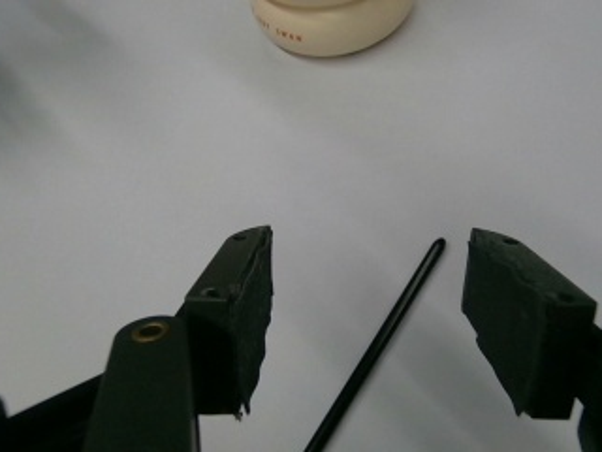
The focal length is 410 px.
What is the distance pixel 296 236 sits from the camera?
0.200 m

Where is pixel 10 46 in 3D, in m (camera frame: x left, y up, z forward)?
(0.228, 0.142, 0.337)

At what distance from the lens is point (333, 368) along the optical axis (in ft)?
0.552

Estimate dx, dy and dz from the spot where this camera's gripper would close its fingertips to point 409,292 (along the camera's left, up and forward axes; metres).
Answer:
(-0.030, -0.022, 0.062)

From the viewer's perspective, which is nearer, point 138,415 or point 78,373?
point 138,415

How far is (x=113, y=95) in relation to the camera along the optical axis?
282mm

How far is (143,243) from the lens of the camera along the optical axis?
0.220 metres

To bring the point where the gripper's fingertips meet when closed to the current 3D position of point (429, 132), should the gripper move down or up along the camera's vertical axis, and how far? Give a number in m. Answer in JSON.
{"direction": "up", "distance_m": 0.055}

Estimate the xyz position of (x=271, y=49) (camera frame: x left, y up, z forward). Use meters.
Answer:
(0.019, 0.115, 0.268)

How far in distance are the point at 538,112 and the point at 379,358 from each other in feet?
0.487

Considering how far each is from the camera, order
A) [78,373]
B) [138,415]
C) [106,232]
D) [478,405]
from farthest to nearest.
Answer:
1. [106,232]
2. [78,373]
3. [478,405]
4. [138,415]

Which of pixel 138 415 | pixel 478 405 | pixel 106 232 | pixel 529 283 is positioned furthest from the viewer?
pixel 106 232

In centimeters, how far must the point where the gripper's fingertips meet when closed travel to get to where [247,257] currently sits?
3.5

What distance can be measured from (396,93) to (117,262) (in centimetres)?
17.6

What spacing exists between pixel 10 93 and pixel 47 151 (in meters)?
0.078

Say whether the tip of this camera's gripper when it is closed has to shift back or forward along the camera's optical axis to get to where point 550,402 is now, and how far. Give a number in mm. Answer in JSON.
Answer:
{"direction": "back", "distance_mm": 39}

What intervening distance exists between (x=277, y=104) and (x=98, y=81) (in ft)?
0.454

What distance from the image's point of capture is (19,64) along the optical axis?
0.322 meters

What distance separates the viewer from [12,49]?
33.3 centimetres

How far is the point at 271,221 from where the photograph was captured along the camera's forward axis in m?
0.208

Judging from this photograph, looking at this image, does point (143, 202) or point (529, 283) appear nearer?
point (529, 283)

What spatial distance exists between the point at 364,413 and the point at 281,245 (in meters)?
0.084

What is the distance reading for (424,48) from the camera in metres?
0.239

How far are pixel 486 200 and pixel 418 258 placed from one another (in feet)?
0.142

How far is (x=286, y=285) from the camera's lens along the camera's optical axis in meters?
0.190

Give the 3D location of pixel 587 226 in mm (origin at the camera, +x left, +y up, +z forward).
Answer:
(-125, 0, 169)

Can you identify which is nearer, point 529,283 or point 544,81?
point 529,283
